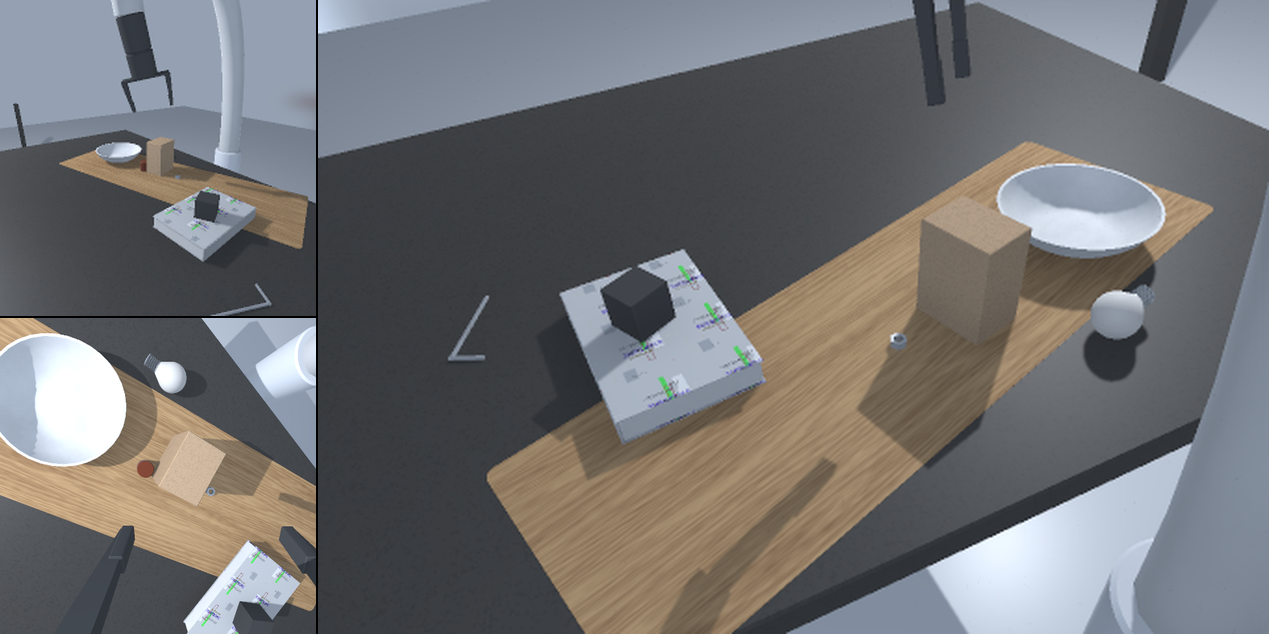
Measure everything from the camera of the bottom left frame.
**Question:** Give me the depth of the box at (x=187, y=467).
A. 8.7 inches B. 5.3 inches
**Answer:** A

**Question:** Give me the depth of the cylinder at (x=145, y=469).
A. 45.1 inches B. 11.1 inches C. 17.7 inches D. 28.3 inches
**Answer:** B

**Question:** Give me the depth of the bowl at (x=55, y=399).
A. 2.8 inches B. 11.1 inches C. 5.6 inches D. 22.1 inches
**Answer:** B

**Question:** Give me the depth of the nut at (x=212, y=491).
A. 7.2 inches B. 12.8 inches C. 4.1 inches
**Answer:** B

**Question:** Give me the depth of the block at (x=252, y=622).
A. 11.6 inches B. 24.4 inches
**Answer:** A

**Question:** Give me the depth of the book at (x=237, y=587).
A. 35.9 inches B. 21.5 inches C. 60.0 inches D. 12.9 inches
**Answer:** D

